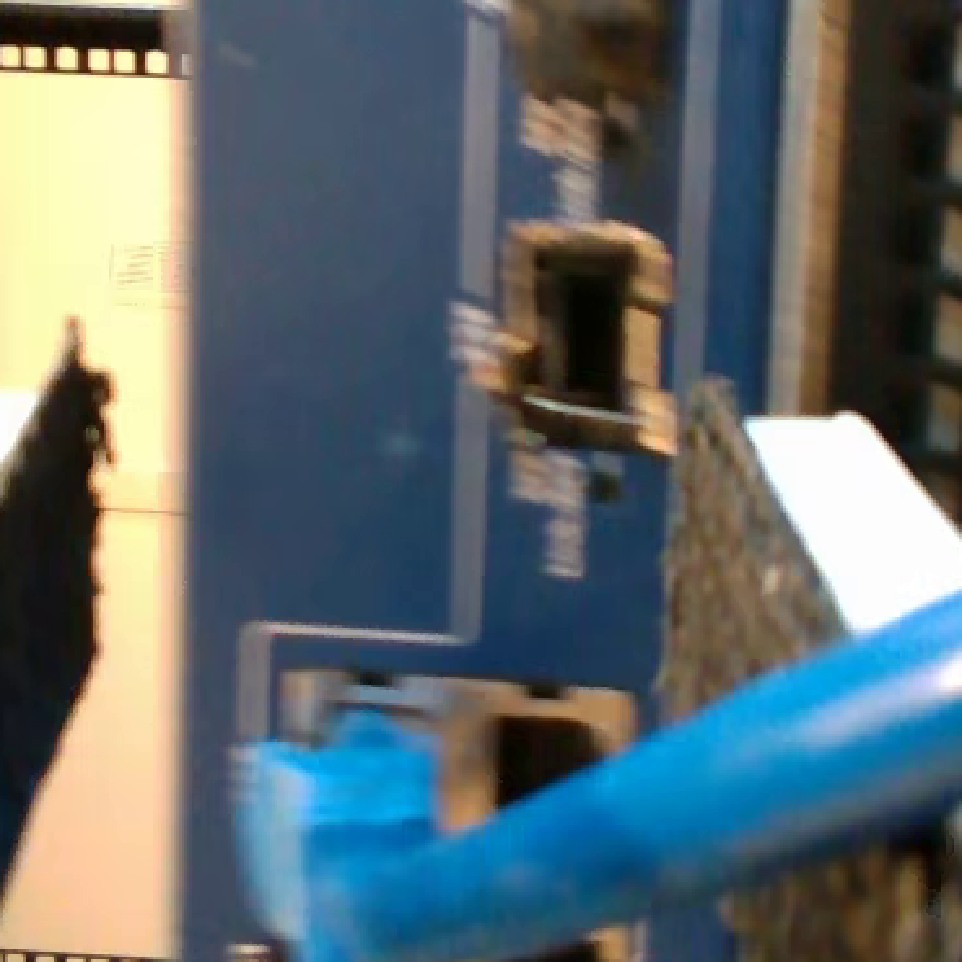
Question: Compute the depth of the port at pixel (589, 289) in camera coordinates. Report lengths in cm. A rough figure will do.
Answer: 13 cm

